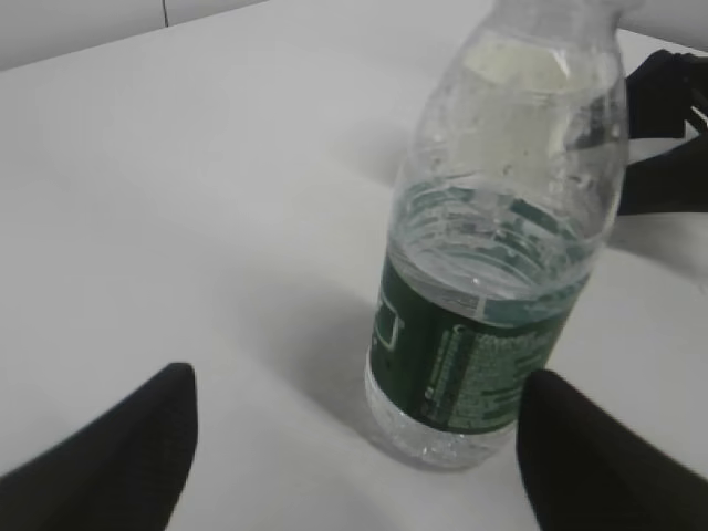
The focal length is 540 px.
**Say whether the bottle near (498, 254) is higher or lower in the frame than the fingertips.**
higher

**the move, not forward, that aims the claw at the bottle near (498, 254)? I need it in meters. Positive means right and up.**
(0.030, 0.027)

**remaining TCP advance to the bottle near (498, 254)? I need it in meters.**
0.017

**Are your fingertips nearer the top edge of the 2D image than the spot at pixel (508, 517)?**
yes

